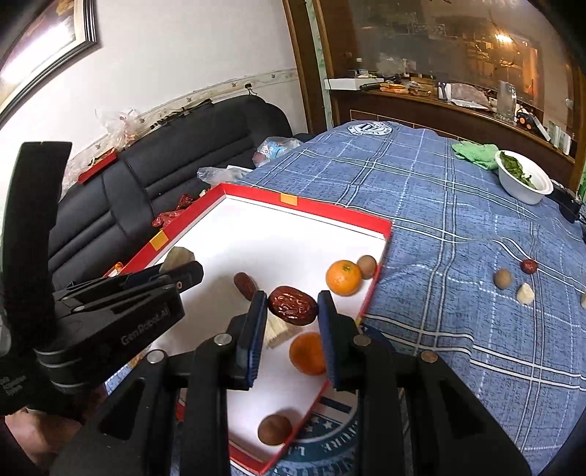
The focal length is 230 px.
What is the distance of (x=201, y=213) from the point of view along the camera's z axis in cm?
30.0

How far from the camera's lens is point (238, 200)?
32.2cm

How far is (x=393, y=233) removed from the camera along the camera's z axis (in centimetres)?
24.0

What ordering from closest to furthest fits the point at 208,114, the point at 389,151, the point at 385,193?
the point at 385,193, the point at 389,151, the point at 208,114

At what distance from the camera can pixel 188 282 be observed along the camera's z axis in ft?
0.486

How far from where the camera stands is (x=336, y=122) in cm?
106.8

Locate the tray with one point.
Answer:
(322,205)

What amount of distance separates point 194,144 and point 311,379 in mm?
1052

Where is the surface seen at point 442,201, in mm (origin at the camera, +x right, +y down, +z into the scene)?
(215, -57, 263)

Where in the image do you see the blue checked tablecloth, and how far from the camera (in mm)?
(440, 205), 261 mm

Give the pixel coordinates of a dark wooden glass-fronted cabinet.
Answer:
(440, 55)

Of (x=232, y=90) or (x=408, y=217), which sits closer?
(x=408, y=217)

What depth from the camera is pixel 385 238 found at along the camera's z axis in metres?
0.226

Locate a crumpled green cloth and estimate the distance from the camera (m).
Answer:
[473,151], 0.346 m

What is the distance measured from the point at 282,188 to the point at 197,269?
218 mm

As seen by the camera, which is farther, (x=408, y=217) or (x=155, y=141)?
(x=155, y=141)

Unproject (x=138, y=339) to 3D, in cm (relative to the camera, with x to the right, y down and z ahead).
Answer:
(-6.1, 3.9, 7.0)

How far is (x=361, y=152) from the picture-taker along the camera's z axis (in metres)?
0.407

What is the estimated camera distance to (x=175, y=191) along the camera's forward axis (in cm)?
89.3

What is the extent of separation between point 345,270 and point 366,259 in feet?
0.092

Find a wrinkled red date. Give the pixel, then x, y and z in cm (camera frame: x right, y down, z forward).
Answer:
[292, 305], at (0.1, 3.1, 10.8)

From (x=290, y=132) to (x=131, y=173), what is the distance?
872 mm
